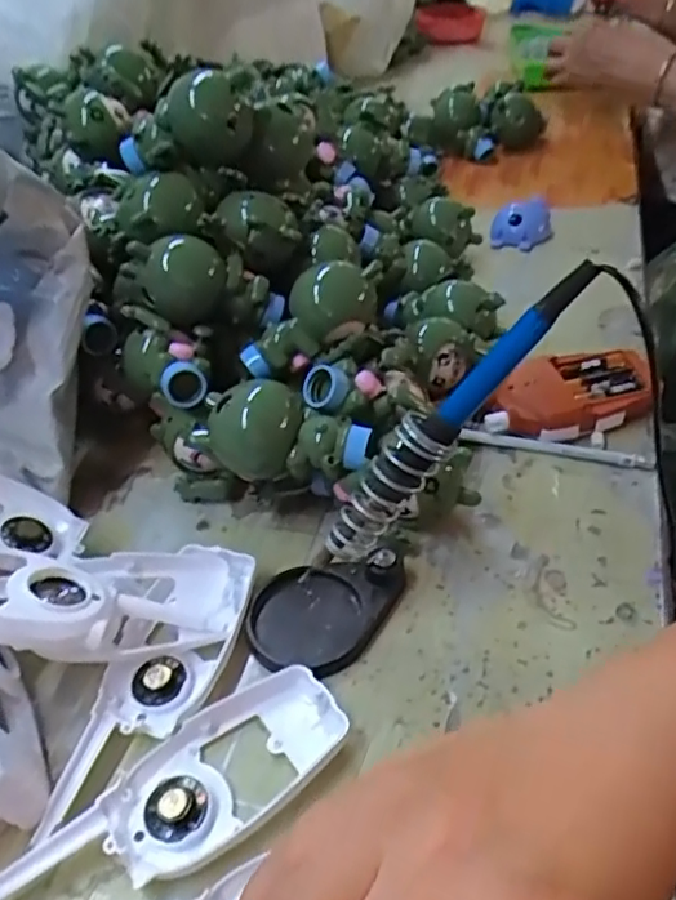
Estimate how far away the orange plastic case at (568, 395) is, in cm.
50.0
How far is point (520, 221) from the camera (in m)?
0.717
